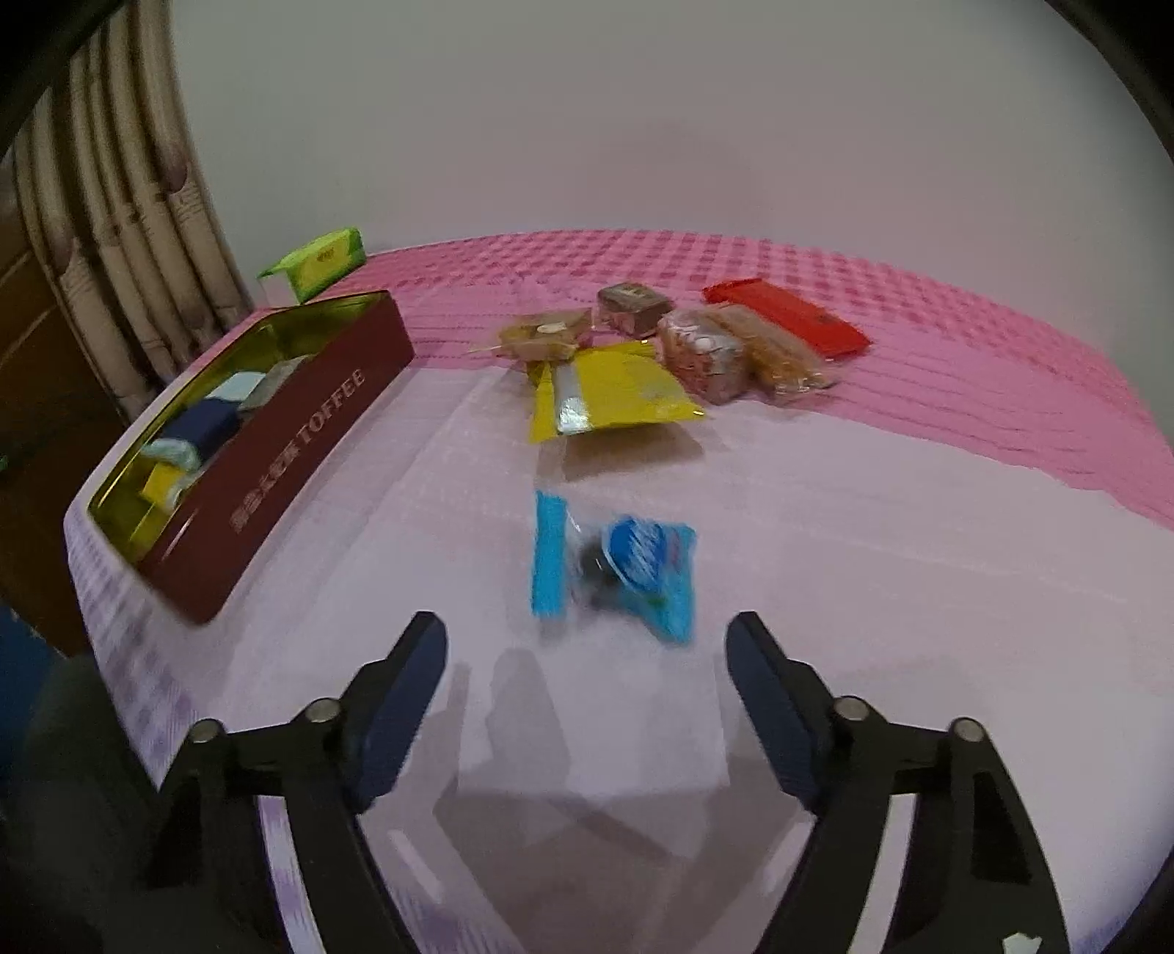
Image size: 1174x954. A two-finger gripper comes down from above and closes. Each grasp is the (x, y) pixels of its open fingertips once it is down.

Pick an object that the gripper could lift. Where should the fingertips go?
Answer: [[489, 379], [646, 354]]

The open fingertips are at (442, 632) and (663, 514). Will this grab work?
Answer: No

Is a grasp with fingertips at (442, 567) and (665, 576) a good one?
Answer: No

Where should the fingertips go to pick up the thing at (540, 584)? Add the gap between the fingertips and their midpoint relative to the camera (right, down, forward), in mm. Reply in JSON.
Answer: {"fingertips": [[555, 698], [558, 478]], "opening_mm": 90, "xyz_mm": [-10, 26, 154]}

